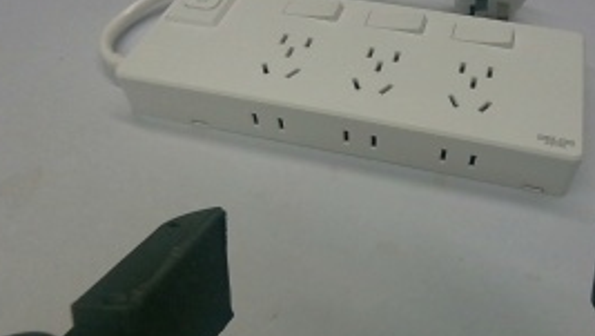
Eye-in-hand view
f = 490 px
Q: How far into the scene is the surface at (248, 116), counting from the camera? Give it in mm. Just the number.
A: 230
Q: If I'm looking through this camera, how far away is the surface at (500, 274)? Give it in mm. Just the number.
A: 179
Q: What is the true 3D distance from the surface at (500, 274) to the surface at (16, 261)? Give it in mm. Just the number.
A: 195
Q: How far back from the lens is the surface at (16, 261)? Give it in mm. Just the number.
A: 211
